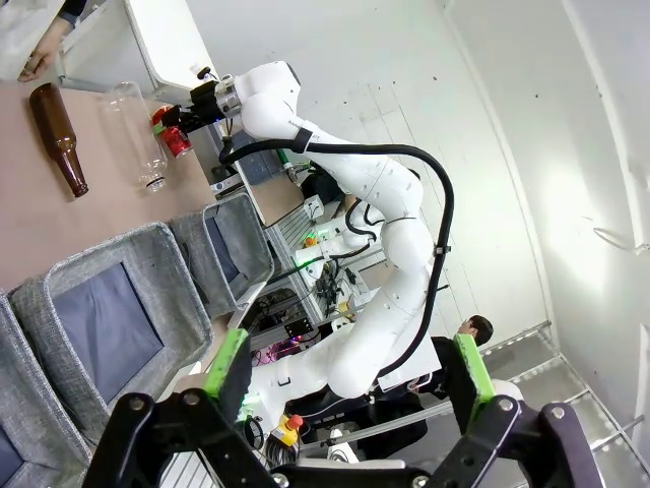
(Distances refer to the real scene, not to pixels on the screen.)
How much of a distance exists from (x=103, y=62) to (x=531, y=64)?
8.405 ft

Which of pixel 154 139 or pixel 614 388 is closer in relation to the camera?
pixel 154 139

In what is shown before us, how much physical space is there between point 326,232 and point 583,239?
2.002 m

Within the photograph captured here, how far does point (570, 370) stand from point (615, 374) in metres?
0.714

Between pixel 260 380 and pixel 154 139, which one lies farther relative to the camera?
pixel 260 380

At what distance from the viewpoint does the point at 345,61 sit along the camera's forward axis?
8.902 feet

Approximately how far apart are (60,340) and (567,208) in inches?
120.92

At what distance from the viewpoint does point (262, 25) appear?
2.558 meters

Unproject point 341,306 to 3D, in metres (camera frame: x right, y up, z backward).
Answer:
(0.098, -0.335, -2.147)

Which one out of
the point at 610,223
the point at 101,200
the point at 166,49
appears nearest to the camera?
the point at 101,200

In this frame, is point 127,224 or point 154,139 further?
point 154,139

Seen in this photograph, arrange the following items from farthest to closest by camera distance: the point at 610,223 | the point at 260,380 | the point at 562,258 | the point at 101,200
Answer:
the point at 562,258
the point at 610,223
the point at 260,380
the point at 101,200

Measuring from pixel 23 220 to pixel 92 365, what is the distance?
22.0 centimetres

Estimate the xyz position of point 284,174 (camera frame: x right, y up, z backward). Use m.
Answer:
(-0.285, 0.531, -2.568)

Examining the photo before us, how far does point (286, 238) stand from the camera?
6.798 ft

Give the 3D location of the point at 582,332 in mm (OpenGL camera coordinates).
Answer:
(2391, -775, -2782)

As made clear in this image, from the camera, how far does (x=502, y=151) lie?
290.9 centimetres

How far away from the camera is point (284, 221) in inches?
85.13

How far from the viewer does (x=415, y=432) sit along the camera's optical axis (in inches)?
108.17

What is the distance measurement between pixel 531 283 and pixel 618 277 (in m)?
1.213

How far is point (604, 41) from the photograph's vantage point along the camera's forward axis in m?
1.369

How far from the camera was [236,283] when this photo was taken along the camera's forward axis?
2.951ft

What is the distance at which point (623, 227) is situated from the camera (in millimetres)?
1885
